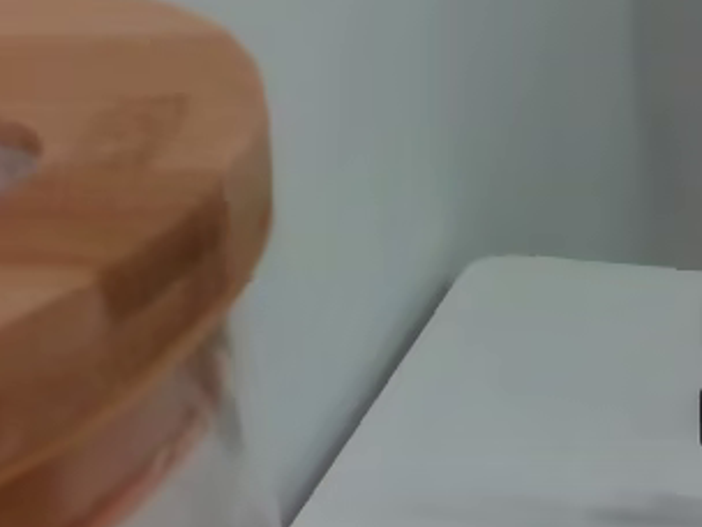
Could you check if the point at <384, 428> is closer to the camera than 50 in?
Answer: Yep.
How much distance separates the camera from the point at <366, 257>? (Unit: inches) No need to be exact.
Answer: 24 in.
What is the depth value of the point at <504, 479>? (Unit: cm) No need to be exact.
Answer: The depth is 57 cm.
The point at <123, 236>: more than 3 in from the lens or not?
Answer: Yep.
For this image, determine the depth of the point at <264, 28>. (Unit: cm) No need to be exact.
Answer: Roughly 49 cm from the viewpoint.
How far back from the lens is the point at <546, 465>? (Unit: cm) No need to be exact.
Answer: It's roughly 57 cm from the lens.
